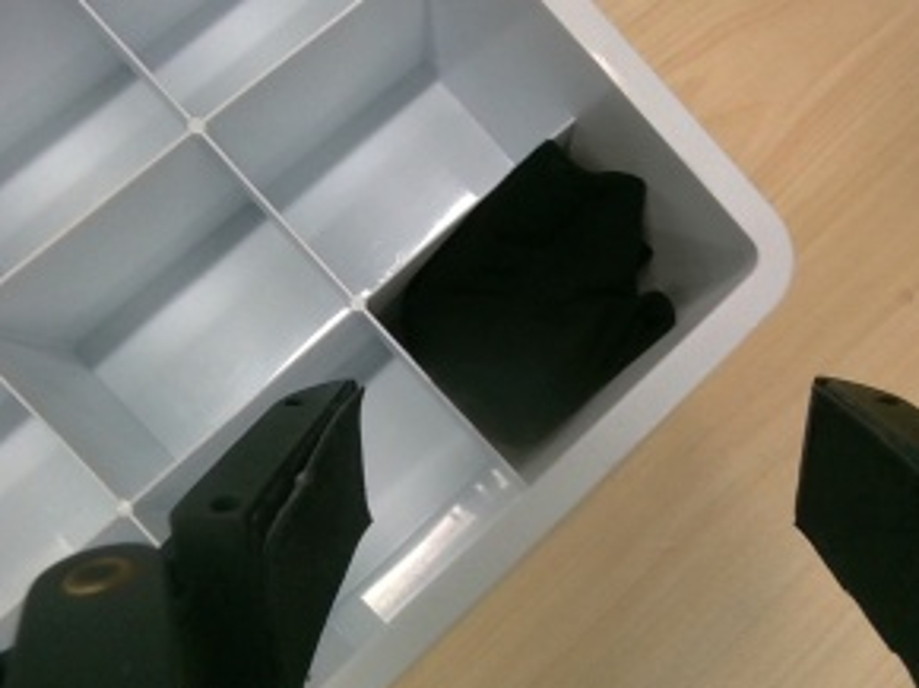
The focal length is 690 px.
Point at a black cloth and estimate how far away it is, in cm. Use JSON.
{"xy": [533, 318], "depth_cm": 18.3}
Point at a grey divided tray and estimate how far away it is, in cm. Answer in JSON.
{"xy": [163, 182], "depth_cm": 17.3}
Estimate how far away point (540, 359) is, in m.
0.184
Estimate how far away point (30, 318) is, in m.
0.176
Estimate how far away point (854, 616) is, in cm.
23.7
